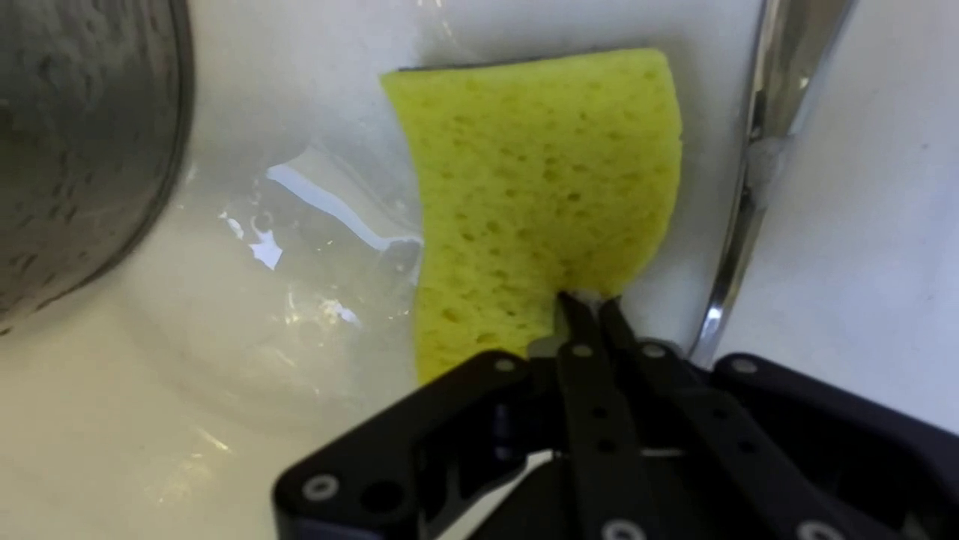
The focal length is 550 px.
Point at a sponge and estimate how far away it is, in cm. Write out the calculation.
Position in the image: (544, 137)
Edge pixels: (424, 225), (676, 193)
Size in the image = sqrt((676 - 424)^2 + (225 - 193)^2) = 254 px
Real size ≈ 7.1 cm
Distance from the camera = focal length * real size / size in the image = 550 * 7.1 / 254 = 15.4 cm
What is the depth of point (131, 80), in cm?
13.5
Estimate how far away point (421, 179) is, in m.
0.155
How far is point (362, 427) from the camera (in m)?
0.099
